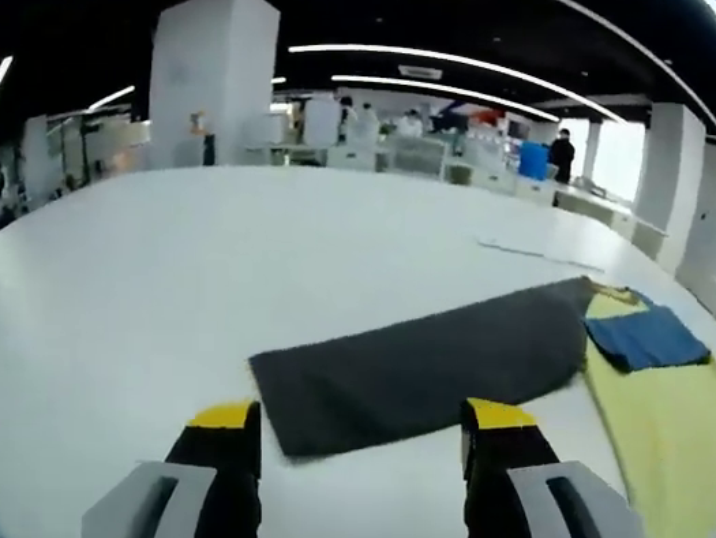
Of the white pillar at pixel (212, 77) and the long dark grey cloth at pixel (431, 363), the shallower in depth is the long dark grey cloth.
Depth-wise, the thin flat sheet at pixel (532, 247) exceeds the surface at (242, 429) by 38.3 cm.
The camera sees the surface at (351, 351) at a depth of 21.0 cm.
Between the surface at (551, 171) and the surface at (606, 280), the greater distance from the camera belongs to the surface at (551, 171).
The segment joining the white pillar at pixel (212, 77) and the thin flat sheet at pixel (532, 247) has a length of 274.9 cm.
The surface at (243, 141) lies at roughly 246.5 cm from the camera.
